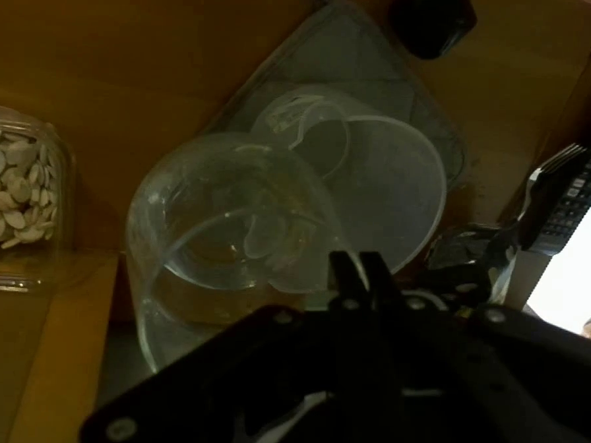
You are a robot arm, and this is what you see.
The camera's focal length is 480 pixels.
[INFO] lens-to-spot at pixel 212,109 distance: 15 inches.
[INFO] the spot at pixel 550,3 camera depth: 16 inches.
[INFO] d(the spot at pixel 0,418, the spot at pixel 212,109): 10 inches.
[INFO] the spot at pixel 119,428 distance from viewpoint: 3 inches.
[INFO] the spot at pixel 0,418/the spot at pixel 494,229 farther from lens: The spot at pixel 494,229.
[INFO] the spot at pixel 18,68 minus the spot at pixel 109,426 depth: 10 inches.
